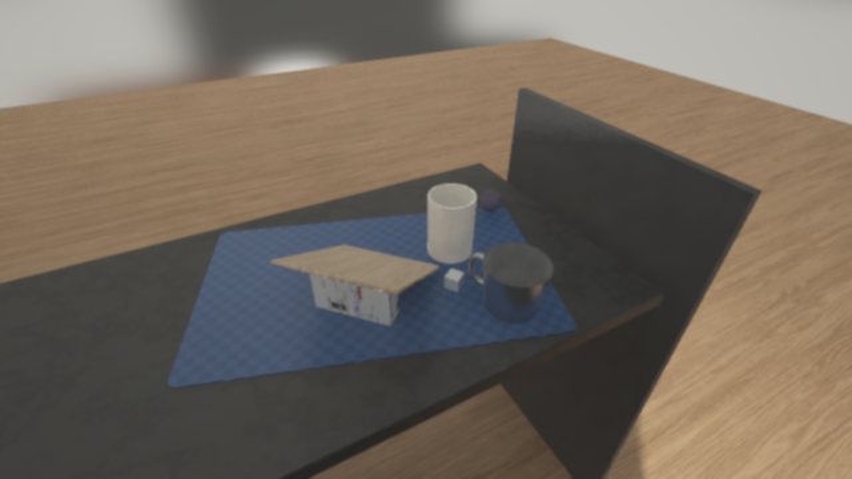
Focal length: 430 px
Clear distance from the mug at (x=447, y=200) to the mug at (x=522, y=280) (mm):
56
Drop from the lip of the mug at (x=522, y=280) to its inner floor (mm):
75
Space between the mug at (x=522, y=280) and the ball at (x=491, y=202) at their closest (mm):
199
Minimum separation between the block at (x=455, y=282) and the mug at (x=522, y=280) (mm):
12
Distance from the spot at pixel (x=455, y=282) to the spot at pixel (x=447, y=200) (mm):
157
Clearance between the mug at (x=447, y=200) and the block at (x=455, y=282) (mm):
39
